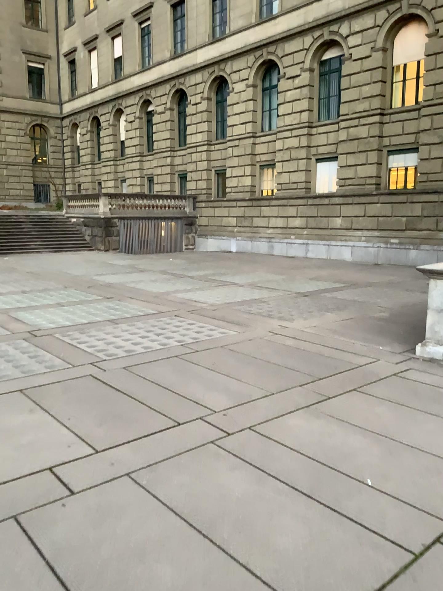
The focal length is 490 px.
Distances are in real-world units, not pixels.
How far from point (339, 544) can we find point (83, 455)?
1887 mm

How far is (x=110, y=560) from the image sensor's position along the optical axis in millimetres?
2447

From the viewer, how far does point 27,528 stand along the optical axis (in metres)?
2.68

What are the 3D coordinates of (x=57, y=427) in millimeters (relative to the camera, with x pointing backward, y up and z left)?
(-3990, -1124, 1327)

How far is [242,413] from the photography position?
14.2 ft

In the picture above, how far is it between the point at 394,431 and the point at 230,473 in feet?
4.86

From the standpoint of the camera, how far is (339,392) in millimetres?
4812

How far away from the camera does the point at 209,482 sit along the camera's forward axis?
3199 mm

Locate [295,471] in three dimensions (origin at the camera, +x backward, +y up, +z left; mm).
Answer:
(-3355, -1246, -512)

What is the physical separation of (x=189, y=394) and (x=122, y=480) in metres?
1.59

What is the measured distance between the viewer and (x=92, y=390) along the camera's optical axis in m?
4.80

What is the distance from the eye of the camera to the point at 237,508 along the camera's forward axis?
2.92 metres

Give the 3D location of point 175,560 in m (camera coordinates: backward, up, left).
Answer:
(-2.45, -1.36, 0.23)

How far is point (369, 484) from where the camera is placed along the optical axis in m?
3.18

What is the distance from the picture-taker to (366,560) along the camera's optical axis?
2.47m
